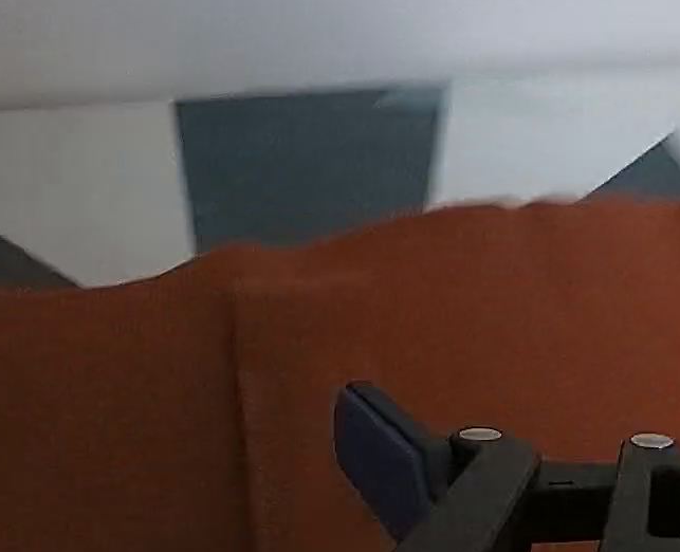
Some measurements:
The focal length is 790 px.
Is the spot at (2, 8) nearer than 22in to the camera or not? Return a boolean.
true

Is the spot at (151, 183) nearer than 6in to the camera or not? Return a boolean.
false

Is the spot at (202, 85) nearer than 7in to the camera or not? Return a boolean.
false

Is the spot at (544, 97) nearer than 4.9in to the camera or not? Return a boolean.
false

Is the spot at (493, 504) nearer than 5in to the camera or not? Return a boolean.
true

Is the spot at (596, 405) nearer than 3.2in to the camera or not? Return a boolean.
false

